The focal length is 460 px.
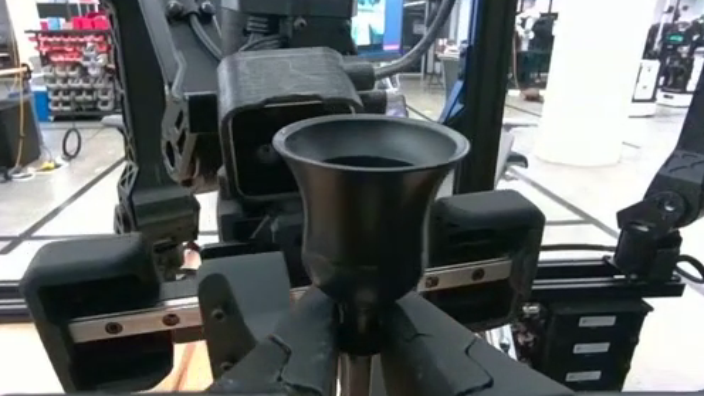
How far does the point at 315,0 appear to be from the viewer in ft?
0.688

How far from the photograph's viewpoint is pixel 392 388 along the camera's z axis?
3.41 inches

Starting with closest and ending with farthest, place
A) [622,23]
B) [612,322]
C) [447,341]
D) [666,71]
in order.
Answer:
[447,341] < [612,322] < [622,23] < [666,71]

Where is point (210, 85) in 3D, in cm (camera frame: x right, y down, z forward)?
(-8.8, -6.9, 28.1)

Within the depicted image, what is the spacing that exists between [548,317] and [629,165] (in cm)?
410.1

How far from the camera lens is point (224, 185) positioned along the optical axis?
0.175 m

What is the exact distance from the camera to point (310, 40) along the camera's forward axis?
214mm

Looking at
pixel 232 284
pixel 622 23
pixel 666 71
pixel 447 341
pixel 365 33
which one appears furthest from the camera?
pixel 666 71

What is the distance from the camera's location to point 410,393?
0.250ft

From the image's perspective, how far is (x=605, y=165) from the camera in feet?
12.662

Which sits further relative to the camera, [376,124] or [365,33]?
[365,33]

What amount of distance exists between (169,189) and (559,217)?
288.6 cm

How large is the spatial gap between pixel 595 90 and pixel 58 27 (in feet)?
15.966

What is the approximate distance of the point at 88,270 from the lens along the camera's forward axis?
139 millimetres

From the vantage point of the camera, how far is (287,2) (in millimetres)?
203

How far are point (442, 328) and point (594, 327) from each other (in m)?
0.585

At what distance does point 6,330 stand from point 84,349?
44.5cm

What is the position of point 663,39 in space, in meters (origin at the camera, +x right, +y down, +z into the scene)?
(3.031, -1.548, 4.779)

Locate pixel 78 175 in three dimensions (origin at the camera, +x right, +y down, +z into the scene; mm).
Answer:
(-2324, -195, 3727)

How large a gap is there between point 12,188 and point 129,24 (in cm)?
388.0

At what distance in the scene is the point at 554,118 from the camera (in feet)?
12.136

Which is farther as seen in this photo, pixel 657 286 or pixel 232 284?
pixel 657 286

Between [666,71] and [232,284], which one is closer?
[232,284]
